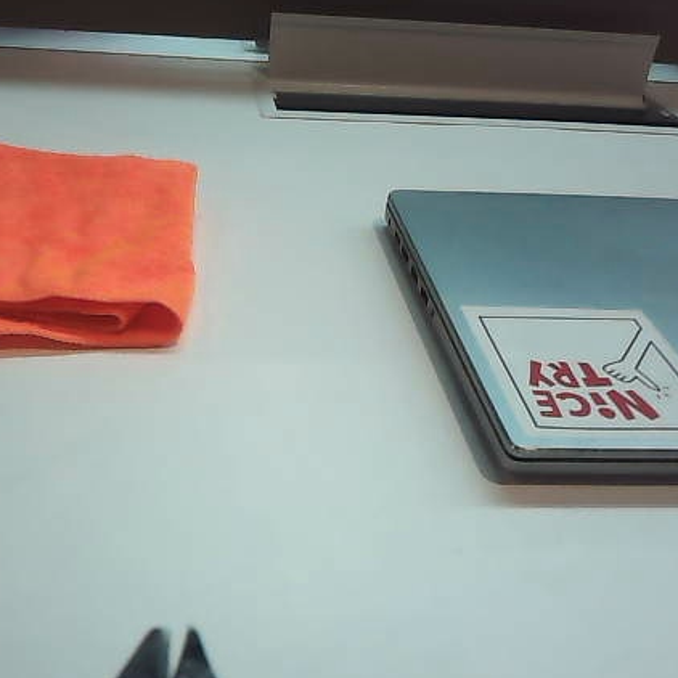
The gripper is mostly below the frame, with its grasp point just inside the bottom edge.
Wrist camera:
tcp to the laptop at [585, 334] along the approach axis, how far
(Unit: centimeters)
24.0
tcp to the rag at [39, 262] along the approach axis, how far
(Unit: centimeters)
28.2
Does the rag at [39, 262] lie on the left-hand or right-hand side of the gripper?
left
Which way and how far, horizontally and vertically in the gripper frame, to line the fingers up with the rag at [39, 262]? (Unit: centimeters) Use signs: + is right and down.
-9.7, 5.3
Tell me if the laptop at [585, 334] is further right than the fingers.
yep
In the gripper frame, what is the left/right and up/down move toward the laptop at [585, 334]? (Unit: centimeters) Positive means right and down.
16.4, 7.2
